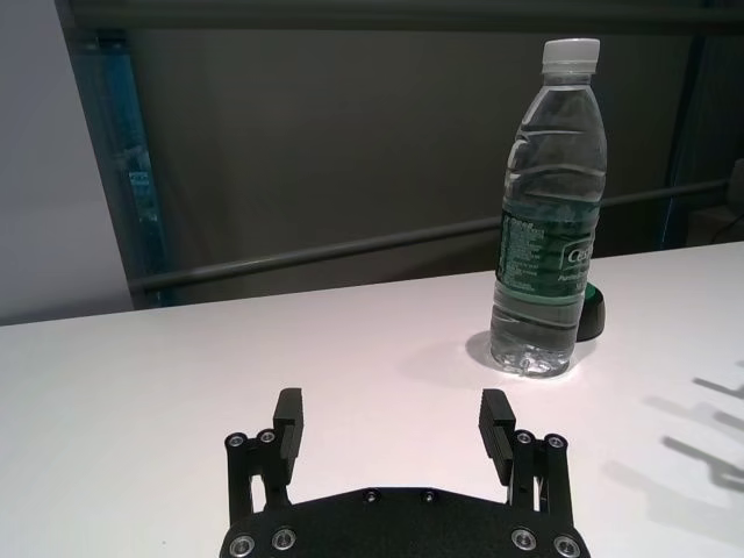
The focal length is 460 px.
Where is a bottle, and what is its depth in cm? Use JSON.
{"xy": [553, 183], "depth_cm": 28.0}
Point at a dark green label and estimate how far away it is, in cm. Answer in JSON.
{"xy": [543, 260], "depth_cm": 29.9}
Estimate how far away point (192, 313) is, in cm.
44.7
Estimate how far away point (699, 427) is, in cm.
27.7
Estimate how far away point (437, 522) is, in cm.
9.4
